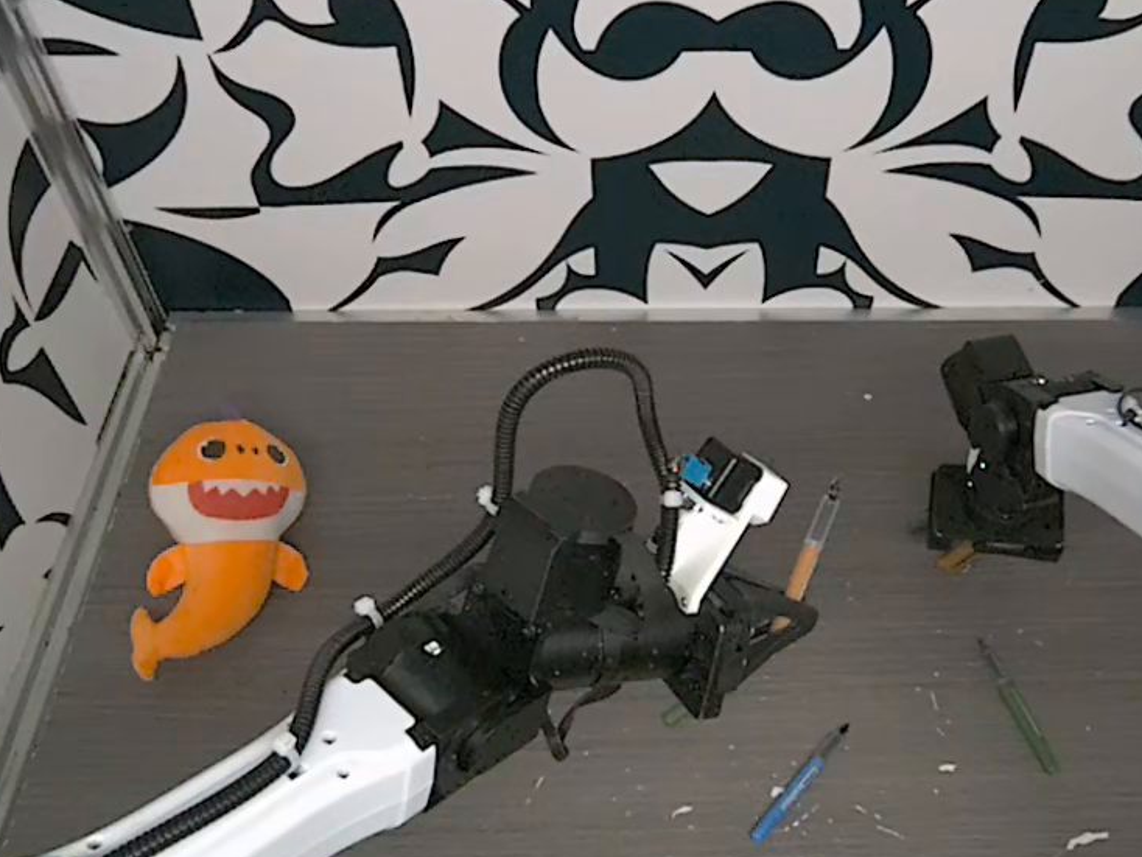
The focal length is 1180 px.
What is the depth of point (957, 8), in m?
1.033
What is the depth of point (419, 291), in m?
1.268
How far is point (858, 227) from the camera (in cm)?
122.3
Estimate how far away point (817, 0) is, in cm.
102.7
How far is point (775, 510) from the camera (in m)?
0.668
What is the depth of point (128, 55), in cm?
105.6
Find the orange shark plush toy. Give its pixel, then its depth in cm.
(227, 493), 98.8 cm
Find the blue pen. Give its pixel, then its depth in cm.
(798, 784), 91.2 cm
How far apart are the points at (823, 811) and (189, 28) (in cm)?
85.3
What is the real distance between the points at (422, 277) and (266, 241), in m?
0.161
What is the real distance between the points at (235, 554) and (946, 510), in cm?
59.1
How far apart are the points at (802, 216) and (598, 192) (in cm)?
20.8
